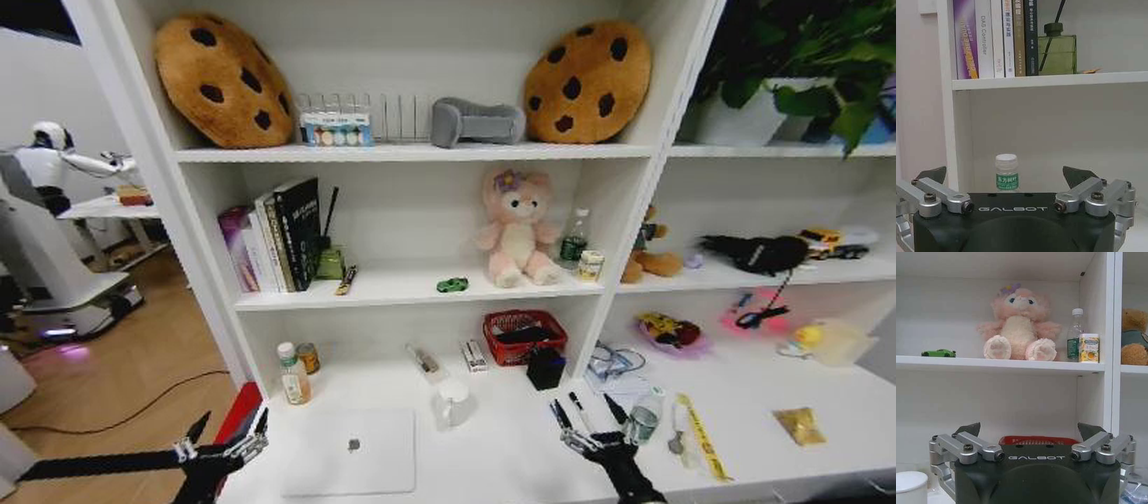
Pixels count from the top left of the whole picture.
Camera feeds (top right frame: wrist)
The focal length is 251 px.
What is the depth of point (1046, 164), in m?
0.694
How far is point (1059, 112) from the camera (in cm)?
67.7
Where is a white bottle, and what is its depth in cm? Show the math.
Position in the image: (1006, 173)
Endpoints: (996, 172), (1017, 172)
Apparent span = 1017 − 996 = 21 px
True span ≈ 3.8 cm
Distance = focal length × true span ÷ apparent span = 251 × 3.8 ÷ 21 = 45.4 cm
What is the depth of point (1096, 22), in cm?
65.1
